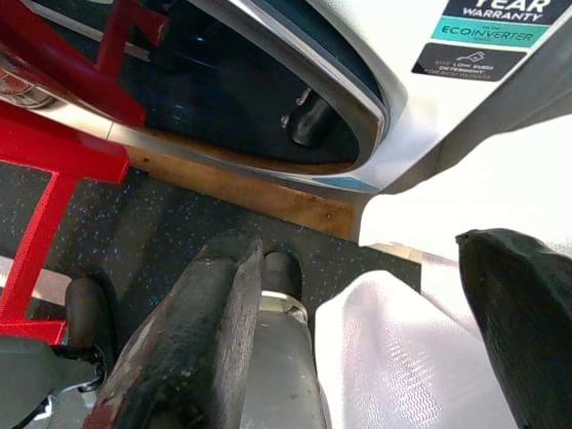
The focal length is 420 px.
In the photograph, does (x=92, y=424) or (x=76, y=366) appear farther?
(x=76, y=366)

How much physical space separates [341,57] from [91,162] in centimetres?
48.3

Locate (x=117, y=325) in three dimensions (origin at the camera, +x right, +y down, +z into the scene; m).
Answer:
(-0.265, 0.176, 0.656)

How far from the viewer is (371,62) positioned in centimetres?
22.8

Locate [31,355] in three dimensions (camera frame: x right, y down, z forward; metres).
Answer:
(-0.265, 0.147, 0.434)

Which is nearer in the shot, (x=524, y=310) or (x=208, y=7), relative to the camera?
(x=524, y=310)

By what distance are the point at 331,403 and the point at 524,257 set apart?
0.352ft

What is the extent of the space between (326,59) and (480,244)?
0.131 meters

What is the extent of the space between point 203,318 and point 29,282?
59.3 cm

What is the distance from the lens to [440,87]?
243 millimetres

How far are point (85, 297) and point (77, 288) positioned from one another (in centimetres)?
2.0

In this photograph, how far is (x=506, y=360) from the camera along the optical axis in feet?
0.264

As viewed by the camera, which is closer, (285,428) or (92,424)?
(92,424)

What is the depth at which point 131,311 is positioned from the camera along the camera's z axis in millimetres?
655

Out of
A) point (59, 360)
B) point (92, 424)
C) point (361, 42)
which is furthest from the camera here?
point (59, 360)

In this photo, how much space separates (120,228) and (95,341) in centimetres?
17.4

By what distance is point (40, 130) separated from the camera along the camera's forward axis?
0.489 m

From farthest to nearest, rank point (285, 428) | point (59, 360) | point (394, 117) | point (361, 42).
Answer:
point (59, 360) > point (394, 117) > point (361, 42) > point (285, 428)

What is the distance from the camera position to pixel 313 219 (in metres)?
0.696

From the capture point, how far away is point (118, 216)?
0.668 meters

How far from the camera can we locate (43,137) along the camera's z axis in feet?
1.622

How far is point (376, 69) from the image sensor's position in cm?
23.5

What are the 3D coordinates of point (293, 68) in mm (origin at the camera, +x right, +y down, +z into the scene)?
(4, -72, 205)
